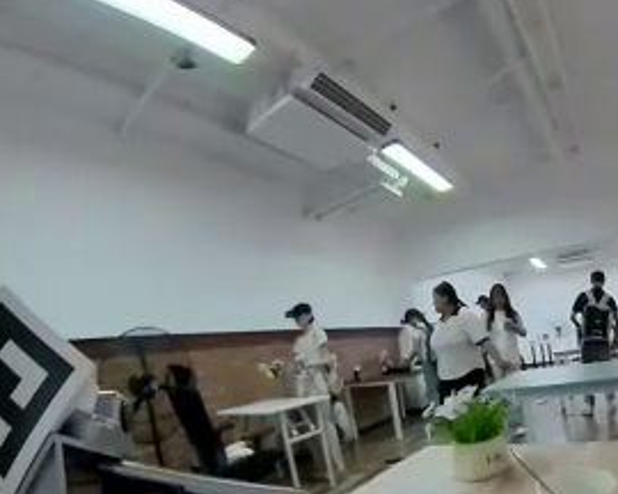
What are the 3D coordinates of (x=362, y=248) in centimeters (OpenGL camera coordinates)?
(51.1, -0.3, -351.8)

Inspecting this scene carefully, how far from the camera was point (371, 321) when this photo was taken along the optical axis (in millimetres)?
3309

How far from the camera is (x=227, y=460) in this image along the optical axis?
1.36 meters

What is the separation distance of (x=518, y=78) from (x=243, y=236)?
2177 mm

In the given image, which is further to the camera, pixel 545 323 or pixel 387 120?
pixel 545 323

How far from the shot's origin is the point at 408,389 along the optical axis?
10.564 feet

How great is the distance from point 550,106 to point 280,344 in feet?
8.82

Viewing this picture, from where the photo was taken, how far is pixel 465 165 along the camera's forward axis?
10.157 feet

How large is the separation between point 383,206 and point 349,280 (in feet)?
3.36

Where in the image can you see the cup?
(571,490)

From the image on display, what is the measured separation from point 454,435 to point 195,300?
221.8cm

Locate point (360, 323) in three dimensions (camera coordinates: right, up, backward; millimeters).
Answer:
(446, -696, -3223)

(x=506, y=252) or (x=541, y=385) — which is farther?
(x=506, y=252)

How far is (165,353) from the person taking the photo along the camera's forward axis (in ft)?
7.16

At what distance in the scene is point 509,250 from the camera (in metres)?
2.98

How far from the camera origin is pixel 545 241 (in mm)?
2711

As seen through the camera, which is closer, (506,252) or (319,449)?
(319,449)

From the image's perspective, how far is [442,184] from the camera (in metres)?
2.68
